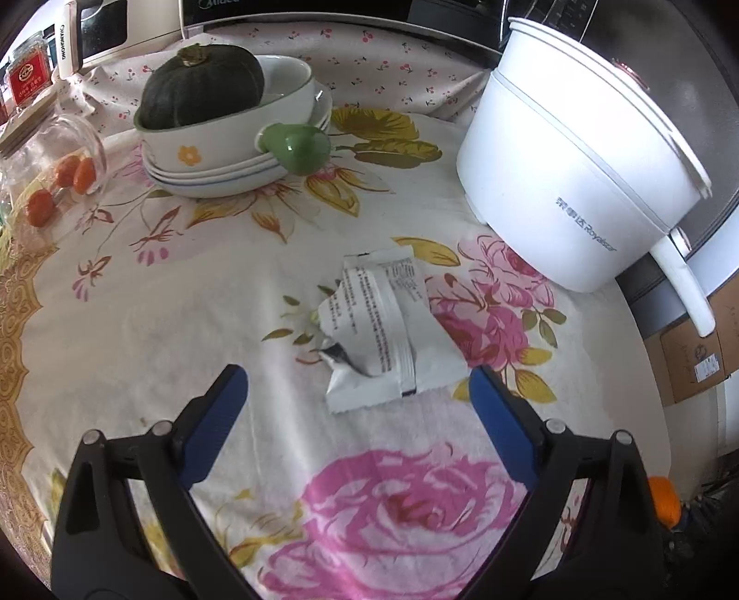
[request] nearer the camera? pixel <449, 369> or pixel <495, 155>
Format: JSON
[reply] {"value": "pixel <449, 369>"}
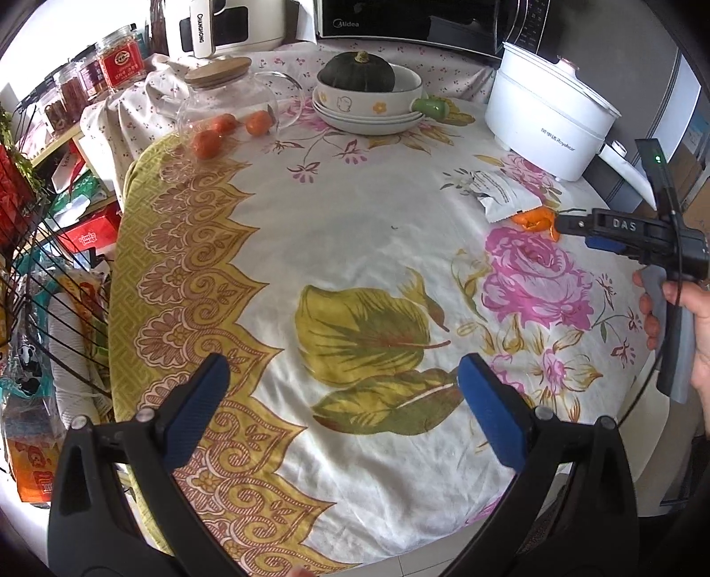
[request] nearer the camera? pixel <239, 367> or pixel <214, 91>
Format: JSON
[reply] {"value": "pixel <239, 367>"}
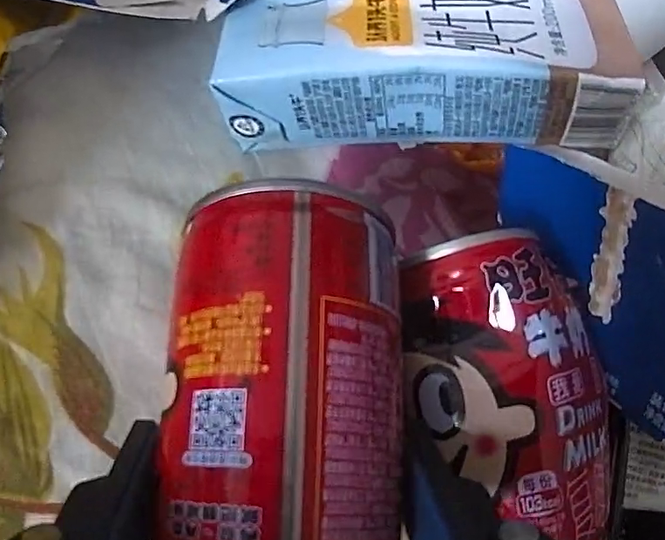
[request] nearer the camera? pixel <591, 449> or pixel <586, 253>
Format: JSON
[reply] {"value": "pixel <591, 449>"}
